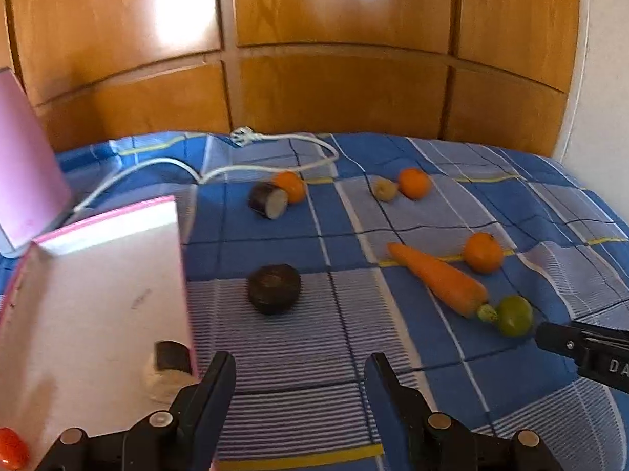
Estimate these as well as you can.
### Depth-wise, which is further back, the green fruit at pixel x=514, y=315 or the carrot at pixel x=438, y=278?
carrot

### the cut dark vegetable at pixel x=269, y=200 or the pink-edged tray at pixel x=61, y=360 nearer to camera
pink-edged tray

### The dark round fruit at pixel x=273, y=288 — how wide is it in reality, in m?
0.039

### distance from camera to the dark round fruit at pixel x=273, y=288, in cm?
22.0

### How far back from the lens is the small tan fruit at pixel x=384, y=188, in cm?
33.4

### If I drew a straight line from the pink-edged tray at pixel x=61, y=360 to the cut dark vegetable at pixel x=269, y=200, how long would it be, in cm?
23.8

